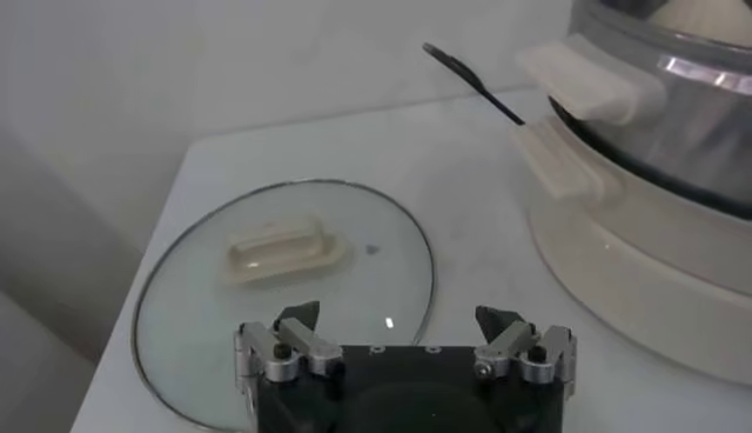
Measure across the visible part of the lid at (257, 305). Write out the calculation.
Real size ~ 27.6 cm
Edges: (137, 366), (416, 225)
Size in the image = sqrt((416 - 137)**2 + (366 - 225)**2) = 313 px
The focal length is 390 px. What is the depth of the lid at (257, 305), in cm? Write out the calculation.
Depth = focal length * real size / size in the image = 390 * 27.6 / 313 = 34.4 cm
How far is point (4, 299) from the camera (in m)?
0.534
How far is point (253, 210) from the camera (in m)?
0.436
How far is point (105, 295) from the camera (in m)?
0.737
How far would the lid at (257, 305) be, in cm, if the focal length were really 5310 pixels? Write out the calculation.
Depth = focal length * real size / size in the image = 5310 * 27.6 / 313 = 468.2 cm
